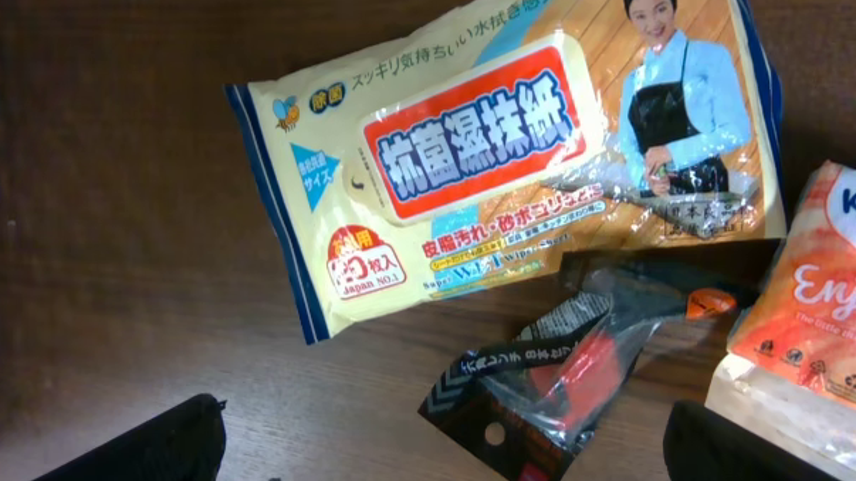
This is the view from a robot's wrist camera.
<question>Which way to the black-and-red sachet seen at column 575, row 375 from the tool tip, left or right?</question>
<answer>Right</answer>
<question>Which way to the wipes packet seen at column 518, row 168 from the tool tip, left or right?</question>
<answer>Right</answer>
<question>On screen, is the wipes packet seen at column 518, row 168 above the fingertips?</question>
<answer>Yes</answer>
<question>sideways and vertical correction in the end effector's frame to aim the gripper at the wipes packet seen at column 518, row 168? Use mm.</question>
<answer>Right by 30 mm, up by 25 mm</answer>
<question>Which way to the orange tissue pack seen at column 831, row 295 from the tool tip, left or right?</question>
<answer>Right</answer>
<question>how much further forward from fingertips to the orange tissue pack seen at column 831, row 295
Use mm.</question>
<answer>58 mm</answer>
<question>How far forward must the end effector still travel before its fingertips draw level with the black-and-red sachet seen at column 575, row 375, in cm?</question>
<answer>7.2 cm</answer>
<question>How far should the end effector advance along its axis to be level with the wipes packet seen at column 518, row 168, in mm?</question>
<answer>111 mm</answer>
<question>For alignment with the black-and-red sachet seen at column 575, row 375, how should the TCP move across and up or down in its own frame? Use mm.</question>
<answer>Right by 51 mm, down by 47 mm</answer>
